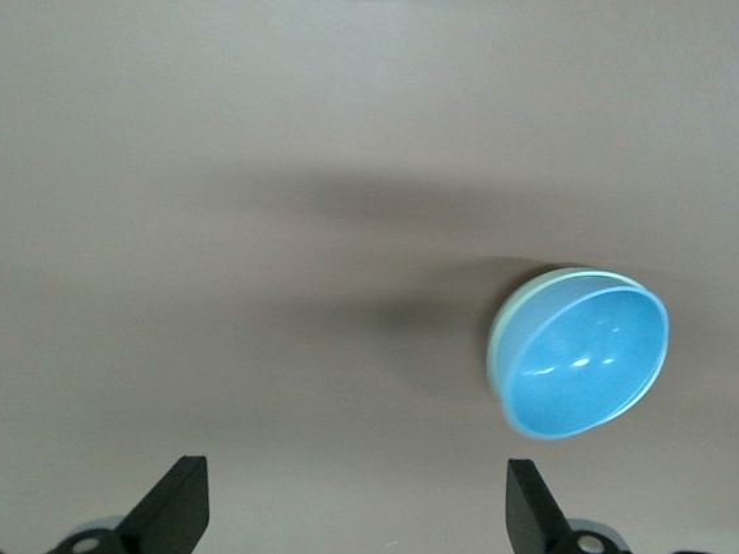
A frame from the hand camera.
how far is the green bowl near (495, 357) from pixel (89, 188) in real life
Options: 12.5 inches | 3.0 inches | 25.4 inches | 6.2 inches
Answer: 12.5 inches
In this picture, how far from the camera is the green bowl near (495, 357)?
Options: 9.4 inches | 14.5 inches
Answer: 14.5 inches
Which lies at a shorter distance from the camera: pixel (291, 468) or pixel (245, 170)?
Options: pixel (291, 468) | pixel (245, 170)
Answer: pixel (245, 170)
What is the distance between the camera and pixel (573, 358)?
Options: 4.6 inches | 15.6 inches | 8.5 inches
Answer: 15.6 inches
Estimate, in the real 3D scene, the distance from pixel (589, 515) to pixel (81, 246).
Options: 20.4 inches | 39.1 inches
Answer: 20.4 inches
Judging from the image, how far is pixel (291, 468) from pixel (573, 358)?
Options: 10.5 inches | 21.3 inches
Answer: 10.5 inches
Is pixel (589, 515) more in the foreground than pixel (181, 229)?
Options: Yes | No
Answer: No
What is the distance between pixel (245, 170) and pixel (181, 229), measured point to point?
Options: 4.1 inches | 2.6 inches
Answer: 2.6 inches
